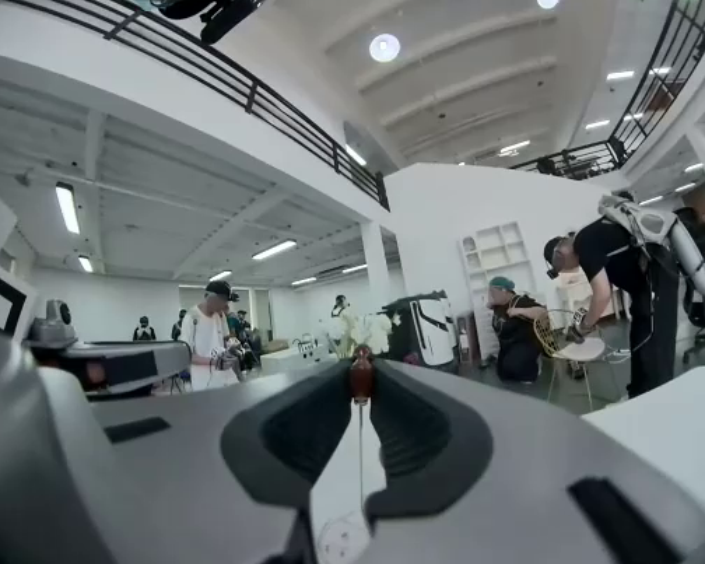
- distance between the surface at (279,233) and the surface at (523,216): 4.41 meters
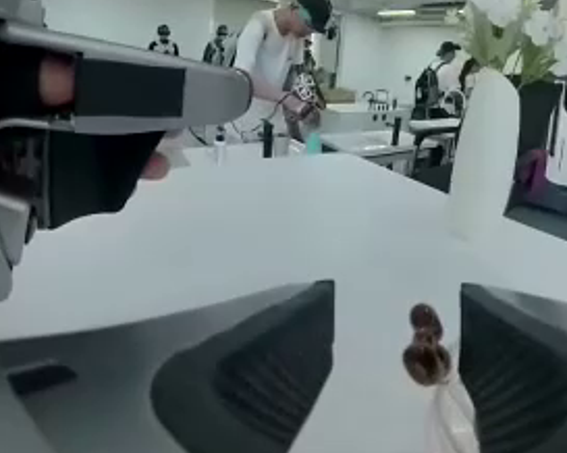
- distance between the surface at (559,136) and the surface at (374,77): 6.36 meters
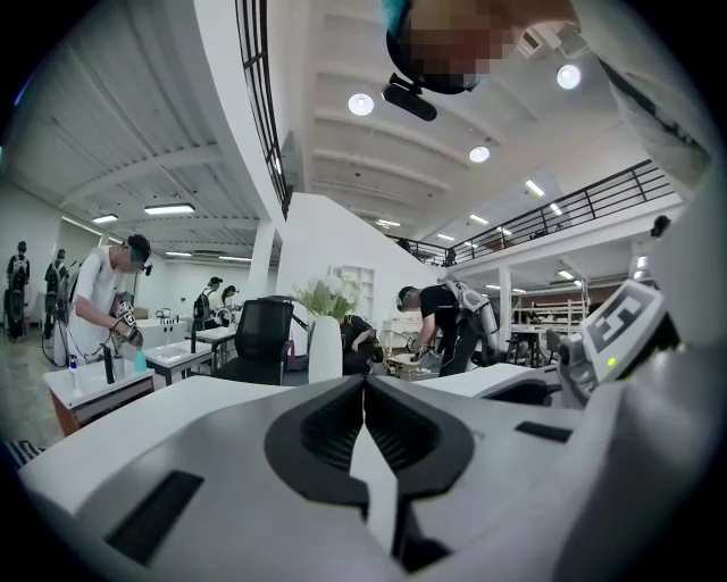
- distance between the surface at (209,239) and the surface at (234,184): 3.23 meters
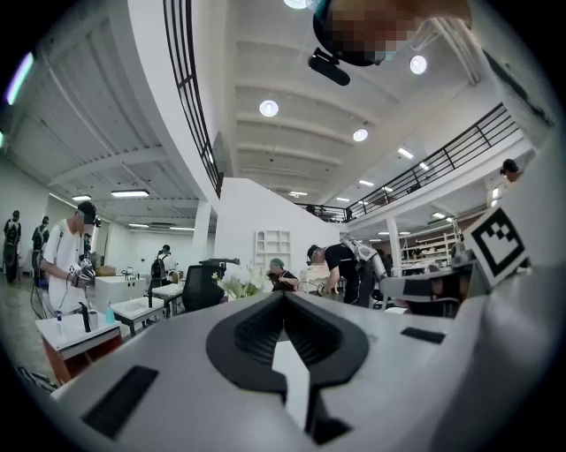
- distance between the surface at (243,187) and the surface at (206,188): 1.66 meters
